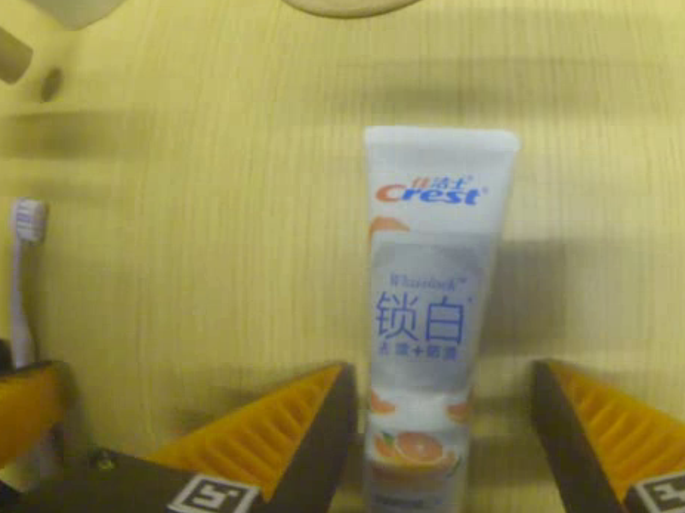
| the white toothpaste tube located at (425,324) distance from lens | 13.0 cm. |
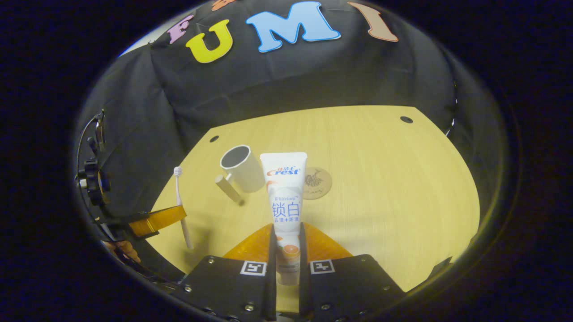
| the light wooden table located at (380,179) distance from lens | 28.3 cm. |
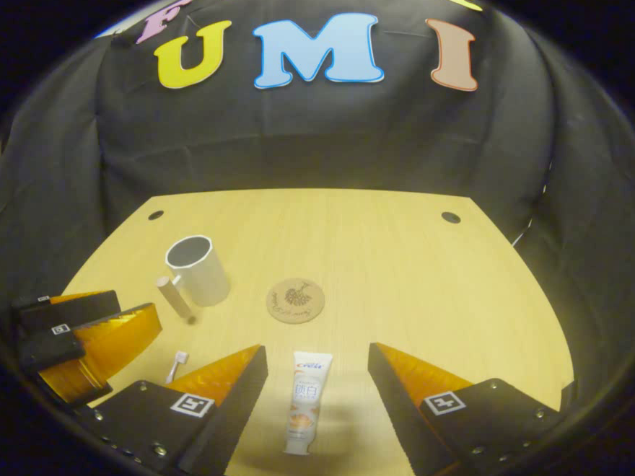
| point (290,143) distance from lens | 62.0 cm. |
